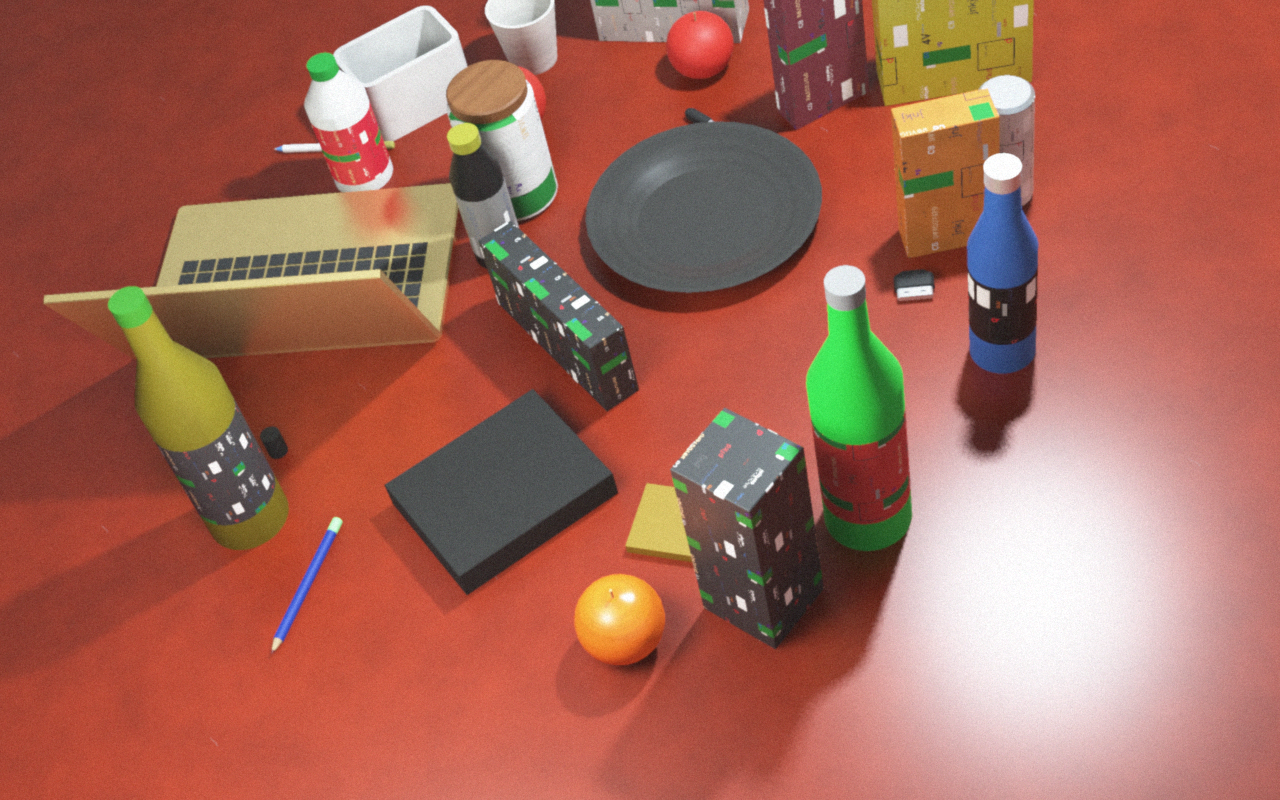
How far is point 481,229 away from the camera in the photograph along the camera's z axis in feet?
5.748

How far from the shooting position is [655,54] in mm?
1968

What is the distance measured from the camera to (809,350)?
1.666m

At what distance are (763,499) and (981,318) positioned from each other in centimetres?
35.0

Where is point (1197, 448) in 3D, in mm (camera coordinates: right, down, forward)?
(480, 42, 1529)

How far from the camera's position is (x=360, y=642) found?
5.053ft

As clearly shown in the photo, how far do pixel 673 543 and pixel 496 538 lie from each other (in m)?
0.154

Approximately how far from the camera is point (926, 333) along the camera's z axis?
5.436ft

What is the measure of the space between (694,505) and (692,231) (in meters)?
0.481

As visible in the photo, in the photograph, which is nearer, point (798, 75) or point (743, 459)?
point (743, 459)

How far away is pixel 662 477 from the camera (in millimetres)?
1600

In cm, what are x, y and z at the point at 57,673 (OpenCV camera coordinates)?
(-51.5, 24.2, 157.0)

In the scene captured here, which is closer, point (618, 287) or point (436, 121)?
point (618, 287)

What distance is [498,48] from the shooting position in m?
2.017

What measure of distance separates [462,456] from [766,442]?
36.4 cm

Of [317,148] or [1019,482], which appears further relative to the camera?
[317,148]

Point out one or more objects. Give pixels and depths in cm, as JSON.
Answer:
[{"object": "bin", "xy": [405, 69], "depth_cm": 189.4}, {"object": "box", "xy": [560, 315], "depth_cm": 161.7}]

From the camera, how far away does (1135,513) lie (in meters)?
1.498
